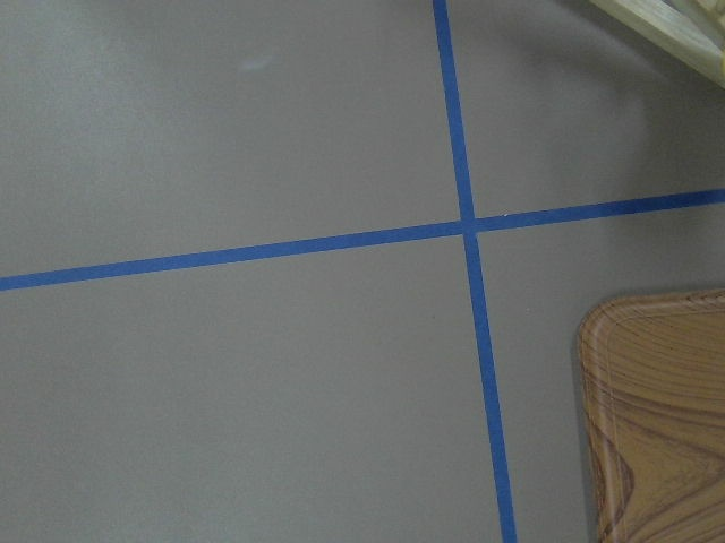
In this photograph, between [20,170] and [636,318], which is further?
[20,170]

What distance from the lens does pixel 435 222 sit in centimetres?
38.2

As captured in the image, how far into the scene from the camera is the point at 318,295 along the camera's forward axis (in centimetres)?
38.5

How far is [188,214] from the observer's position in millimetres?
394

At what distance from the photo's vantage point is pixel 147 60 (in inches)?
15.84

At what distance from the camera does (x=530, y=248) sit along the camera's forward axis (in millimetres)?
376

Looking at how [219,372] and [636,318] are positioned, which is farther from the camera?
[219,372]

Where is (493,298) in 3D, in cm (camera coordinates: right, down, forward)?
(9.4, 1.7, 37.6)

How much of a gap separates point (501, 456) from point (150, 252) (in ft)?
0.97

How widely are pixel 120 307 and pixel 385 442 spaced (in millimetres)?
221

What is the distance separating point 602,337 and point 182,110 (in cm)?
34.4

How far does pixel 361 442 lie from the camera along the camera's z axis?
1.240 feet

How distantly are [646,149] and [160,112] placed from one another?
0.36 metres

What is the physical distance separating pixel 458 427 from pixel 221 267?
0.21 metres

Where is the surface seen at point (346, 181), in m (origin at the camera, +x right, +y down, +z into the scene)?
(-0.012, -0.068, 0.387)

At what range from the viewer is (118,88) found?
0.40 metres

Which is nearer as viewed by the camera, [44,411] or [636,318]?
[636,318]

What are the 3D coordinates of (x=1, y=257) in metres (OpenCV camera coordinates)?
(-0.278, -0.013, 0.403)

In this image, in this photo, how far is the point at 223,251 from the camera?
0.39 metres

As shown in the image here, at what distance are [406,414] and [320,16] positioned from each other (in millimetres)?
302

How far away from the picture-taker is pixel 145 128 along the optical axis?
400 mm
